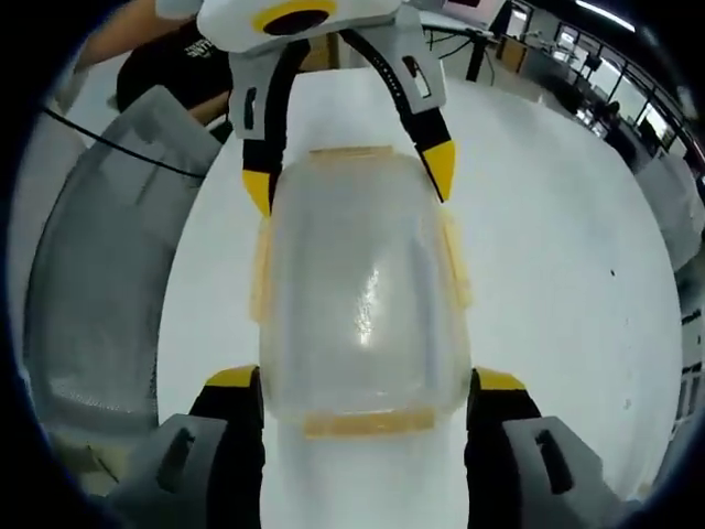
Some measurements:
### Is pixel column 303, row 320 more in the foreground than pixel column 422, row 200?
yep

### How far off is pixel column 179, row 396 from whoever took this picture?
0.150 m

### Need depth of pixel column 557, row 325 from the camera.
0.172 m

